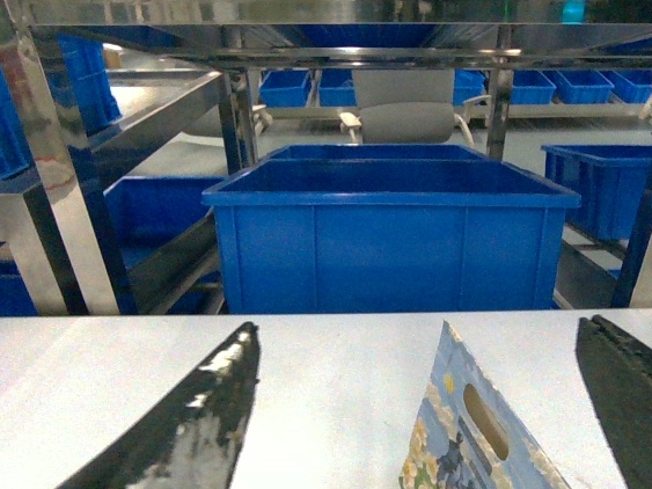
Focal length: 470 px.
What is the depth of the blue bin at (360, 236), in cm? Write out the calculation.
True size: about 43.9 cm
Opposite edges: (218, 236), (561, 236)
Size in pixels = 561 - 218 = 343 px
Depth = focal length * true size / size in pixels = 470 * 43.9 / 343 = 60.2 cm
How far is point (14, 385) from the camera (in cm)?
45.5
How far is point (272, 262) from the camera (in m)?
0.60
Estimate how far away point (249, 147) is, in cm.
118.6
